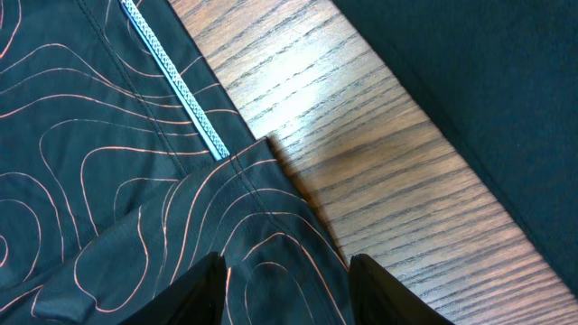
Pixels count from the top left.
Input: How far forward until the jaws are level with the dark garment @ (479, 54)?
Output: 2.3 inches
Input: The dark garment @ (479, 54): lateral and vertical shift needed to align the TCP?
Output: 3.2 inches to the right, 2.4 inches up
Input: How far is it from the fingertips to the cloth @ (123, 203)?
Output: 4.3 inches
